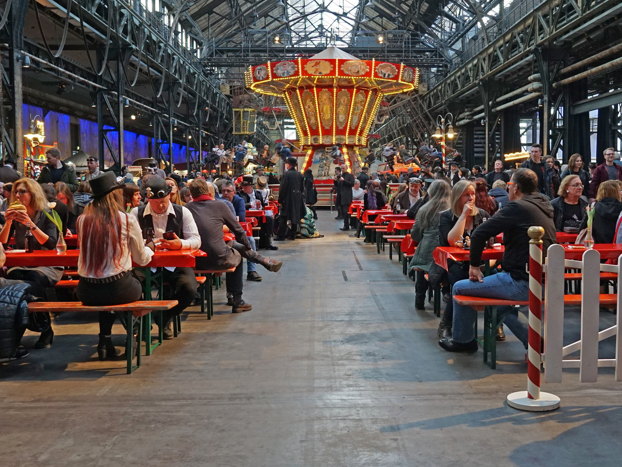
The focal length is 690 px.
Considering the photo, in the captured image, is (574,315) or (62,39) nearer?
(574,315)

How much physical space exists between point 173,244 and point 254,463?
2.73m

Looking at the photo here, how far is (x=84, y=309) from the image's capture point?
4936mm

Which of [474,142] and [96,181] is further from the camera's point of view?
[474,142]

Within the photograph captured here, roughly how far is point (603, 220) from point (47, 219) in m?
5.24

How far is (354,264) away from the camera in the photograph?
422 inches

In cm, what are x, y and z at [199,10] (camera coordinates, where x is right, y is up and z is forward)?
(-539, 1076, 3344)

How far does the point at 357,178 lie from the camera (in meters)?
19.6

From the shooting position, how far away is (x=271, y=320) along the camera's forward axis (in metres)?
6.78

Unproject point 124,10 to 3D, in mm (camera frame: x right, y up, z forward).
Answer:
(-5159, 6163, 19125)

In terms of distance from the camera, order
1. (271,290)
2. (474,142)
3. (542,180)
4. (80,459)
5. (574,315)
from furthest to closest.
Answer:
(474,142) → (542,180) → (271,290) → (574,315) → (80,459)

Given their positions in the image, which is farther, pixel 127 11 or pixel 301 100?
pixel 301 100

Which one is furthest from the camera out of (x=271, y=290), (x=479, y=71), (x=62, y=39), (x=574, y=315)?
(x=479, y=71)

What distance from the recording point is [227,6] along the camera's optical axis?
36.6 meters

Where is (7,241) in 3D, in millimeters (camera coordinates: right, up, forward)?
(-2855, -71, 6521)

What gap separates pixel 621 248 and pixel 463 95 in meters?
23.2

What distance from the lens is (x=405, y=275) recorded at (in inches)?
376

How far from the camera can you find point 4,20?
455 inches

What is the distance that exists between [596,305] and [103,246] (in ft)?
10.8

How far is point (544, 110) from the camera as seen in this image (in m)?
18.0

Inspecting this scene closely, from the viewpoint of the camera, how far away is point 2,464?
3.39 metres

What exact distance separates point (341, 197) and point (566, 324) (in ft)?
37.5

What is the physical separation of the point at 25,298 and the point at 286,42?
33.7 meters
